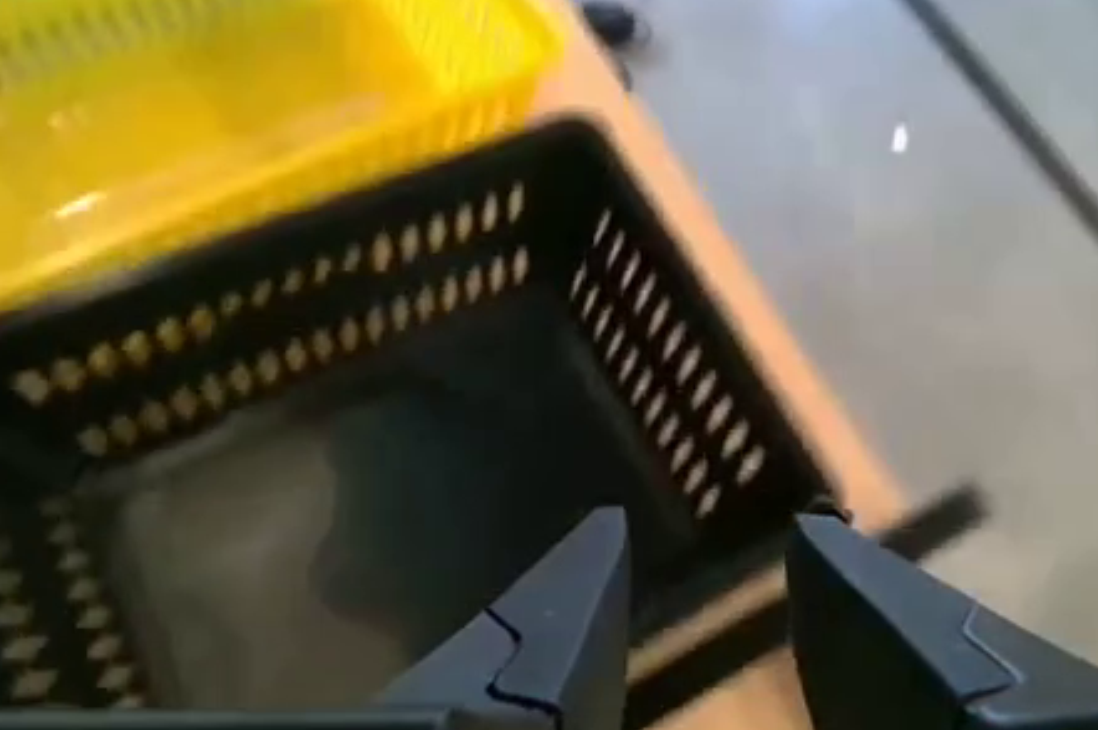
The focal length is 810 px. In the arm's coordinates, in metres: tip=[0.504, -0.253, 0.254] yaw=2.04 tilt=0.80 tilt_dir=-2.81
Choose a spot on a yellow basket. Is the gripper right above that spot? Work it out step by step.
Yellow basket: pixel (103, 103)
Where the gripper would land: (652, 611)
Offset right in the image ≈ -0.166 m
Offset up in the image ≈ 0.161 m
Image right, in the arm's axes = (cos(yaw), sin(yaw)) = (cos(2.04), sin(2.04)) = (-0.452, 0.892)
Image up, in the arm's axes = (-sin(yaw), cos(yaw)) = (-0.892, -0.452)
Move = offset right · image right + offset up · image up = -0.166 · (-0.452, 0.892) + 0.161 · (-0.892, -0.452) = (-0.069, -0.221) m
Target = tip + move = (0.504, -0.253) + (-0.069, -0.221) = (0.435, -0.474) m
Distance to move = √((-0.069)² + (-0.221)²) = 0.232 m
Lined up (within 0.02 m)? 0.232 ≥ 0.02, so no
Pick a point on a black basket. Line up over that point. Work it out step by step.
Black basket: pixel (234, 463)
Where the gripper would land: (652, 611)
Offset right in the image ≈ -0.103 m
Offset up in the image ≈ 0.043 m
Image right, in the arm's axes = (cos(yaw), sin(yaw)) = (cos(2.04), sin(2.04)) = (-0.452, 0.892)
Image up, in the arm's axes = (-sin(yaw), cos(yaw)) = (-0.892, -0.452)
Move = offset right · image right + offset up · image up = -0.103 · (-0.452, 0.892) + 0.043 · (-0.892, -0.452) = (0.008, -0.111) m
Target = tip + move = (0.504, -0.253) + (0.008, -0.111) = (0.512, -0.364) m
Distance to move = √(0.008² + (-0.111)²) = 0.111 m
Lined up before the move (within 0.02 m)? 0.111 ≥ 0.02, so no
